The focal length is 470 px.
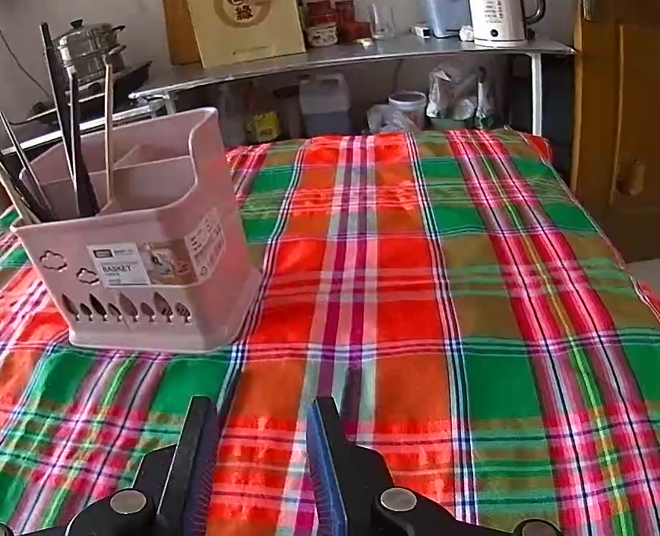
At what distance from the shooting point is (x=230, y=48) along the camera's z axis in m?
1.246

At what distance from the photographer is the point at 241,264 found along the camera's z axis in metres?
0.337

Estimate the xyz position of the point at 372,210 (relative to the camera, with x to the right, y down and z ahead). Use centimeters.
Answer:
(4.0, -5.4, 43.6)

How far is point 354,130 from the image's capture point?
1.534 metres

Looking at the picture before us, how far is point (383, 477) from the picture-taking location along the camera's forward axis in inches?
3.40

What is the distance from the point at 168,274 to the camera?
27.3cm

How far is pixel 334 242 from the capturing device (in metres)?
0.394

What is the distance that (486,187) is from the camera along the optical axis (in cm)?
44.7

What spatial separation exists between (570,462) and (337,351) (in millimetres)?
155

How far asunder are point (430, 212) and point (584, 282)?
0.523 ft

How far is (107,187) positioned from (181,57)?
1.398 metres

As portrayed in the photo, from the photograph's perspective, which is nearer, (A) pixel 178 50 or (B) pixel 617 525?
(B) pixel 617 525

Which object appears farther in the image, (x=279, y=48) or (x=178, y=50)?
(x=178, y=50)

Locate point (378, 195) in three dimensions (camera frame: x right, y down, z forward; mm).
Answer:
(49, -72, 462)

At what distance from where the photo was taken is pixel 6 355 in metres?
0.315

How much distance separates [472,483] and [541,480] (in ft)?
0.119

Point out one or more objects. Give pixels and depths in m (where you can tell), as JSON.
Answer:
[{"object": "wooden door", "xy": [649, 51]}, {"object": "paper bag", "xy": [247, 10], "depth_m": 1.185}, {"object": "plaid tablecloth", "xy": [489, 316], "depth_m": 0.293}, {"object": "pink utensil basket", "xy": [154, 279], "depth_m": 0.278}, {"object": "kettle", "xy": [497, 1], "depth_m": 0.973}, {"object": "steel counter", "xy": [413, 47], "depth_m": 1.144}]
